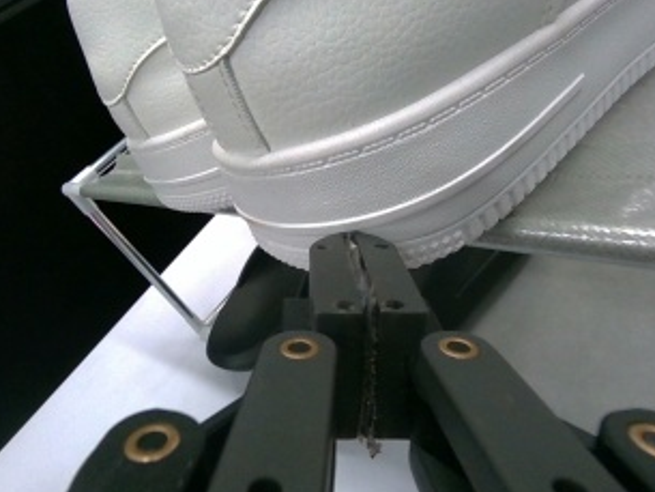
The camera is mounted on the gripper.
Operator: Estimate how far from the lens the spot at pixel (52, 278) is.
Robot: It's 1134 mm away.
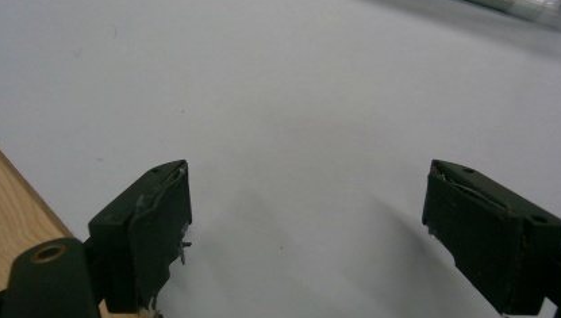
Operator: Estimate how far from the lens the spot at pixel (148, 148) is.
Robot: It's 135 mm away.
